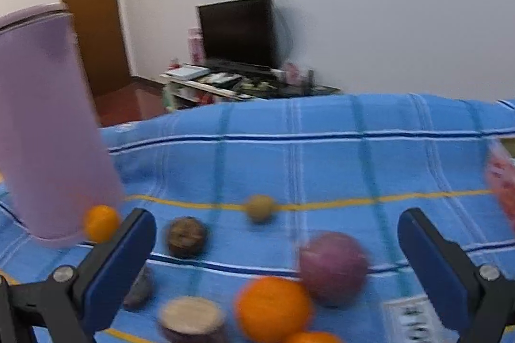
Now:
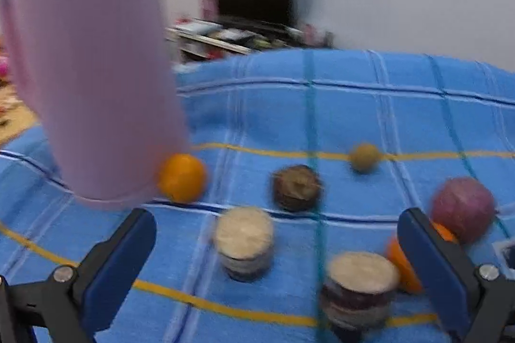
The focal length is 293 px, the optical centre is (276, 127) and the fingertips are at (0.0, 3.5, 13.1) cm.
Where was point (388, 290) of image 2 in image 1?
[204, 333]
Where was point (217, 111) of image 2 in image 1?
[147, 166]
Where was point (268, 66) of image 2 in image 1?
[189, 124]
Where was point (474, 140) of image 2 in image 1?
[396, 182]
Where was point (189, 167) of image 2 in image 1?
[105, 217]
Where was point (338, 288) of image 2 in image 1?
[164, 323]
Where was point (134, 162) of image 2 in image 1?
[66, 211]
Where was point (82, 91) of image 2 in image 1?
[24, 157]
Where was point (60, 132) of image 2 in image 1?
[16, 186]
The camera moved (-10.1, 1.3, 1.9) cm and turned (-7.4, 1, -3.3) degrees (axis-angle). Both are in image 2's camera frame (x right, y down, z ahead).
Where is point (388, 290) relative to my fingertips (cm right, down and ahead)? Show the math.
In image 1: (204, 333)
Lens distortion: too large to triangulate
Estimated depth ≈ 11.7 cm
Right of the camera ≈ 5.4 cm
Down from the camera ≈ 7.8 cm
From the fingertips = (right, down, depth) - fingertips = (5.4, 7.8, 11.7) - (0.0, 3.5, 13.1) = (5.4, 4.3, -1.4) cm
If I closed now, would that point be between the fingertips? no
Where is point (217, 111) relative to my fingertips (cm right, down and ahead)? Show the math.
In image 1: (147, 166)
Lens distortion: too large to triangulate
Estimated depth ≈ 30.8 cm
Right of the camera = (x - centre x) × depth / focal length = (217 - 276) × 30.8 / 293 = -6.2 cm
Down from the camera = (y - centre y) × depth / focal length = (111 - 127) × 30.8 / 293 = -1.7 cm
From the fingertips = (right, down, depth) - fingertips = (-6.2, -1.7, 30.8) - (0.0, 3.5, 13.1) = (-6.2, -5.2, 17.7) cm
If I closed now, would that point be between the fingertips? no
